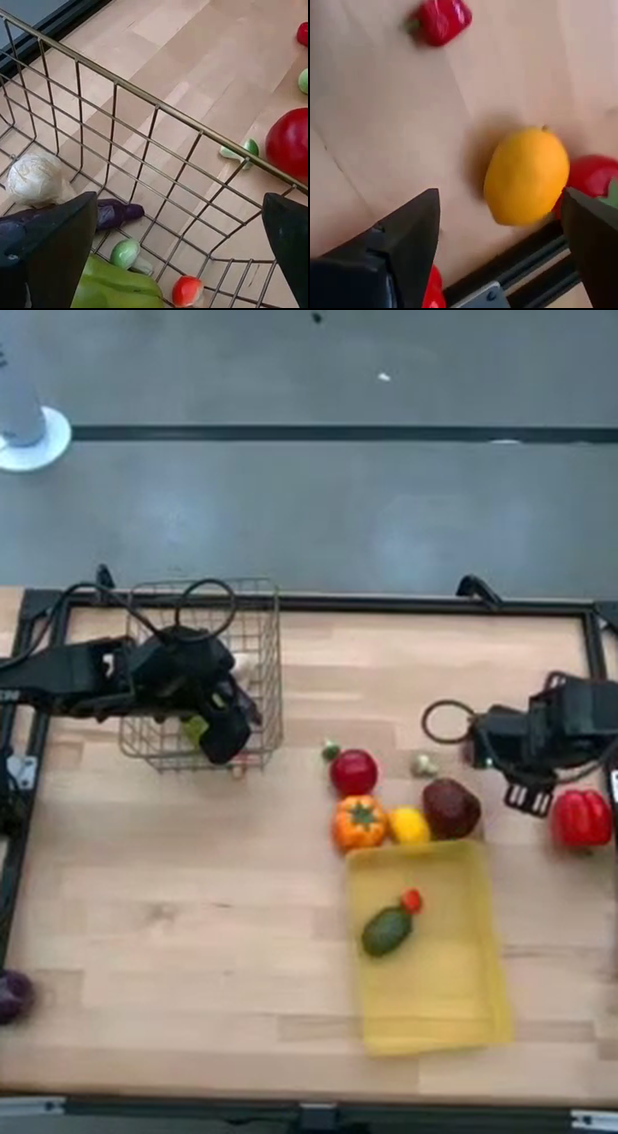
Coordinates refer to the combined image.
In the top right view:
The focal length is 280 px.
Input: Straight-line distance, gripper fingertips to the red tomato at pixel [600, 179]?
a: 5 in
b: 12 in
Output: a
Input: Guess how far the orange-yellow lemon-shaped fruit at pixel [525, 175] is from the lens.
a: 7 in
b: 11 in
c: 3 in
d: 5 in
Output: a
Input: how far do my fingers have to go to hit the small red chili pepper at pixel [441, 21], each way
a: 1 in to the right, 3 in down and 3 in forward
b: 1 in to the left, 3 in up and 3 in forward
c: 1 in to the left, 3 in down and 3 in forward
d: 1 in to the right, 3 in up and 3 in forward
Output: b
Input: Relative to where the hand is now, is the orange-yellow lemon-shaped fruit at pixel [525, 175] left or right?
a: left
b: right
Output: b
